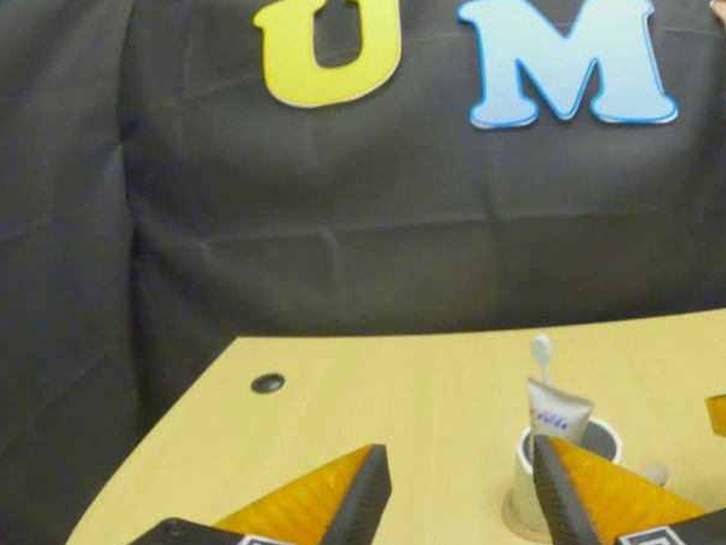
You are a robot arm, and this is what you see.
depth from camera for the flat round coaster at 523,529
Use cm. roughly 25 cm
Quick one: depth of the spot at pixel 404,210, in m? roughly 0.72 m
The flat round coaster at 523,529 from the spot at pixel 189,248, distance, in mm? roughly 916 mm
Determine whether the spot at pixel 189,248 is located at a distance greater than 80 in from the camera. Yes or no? no
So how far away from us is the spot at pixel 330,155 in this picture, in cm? roughly 72 cm
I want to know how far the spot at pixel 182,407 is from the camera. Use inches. roughly 21 in
